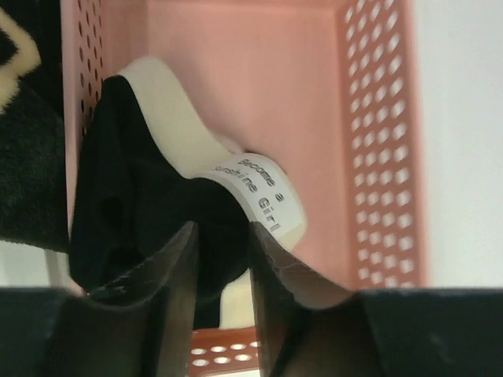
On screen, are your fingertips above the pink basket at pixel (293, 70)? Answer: No.
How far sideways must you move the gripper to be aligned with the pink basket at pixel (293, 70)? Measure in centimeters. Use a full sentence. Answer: The lateral shift required before the jaws line up with the pink basket at pixel (293, 70) is 5.8 cm to the right.
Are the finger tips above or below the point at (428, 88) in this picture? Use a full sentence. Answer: The finger tips appear below the point at (428, 88) in the picture.
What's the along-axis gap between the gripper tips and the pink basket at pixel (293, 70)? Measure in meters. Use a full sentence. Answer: Counting only the direction the gripper points, the pink basket at pixel (293, 70) is ahead of the jaw tips by 0.177 m.
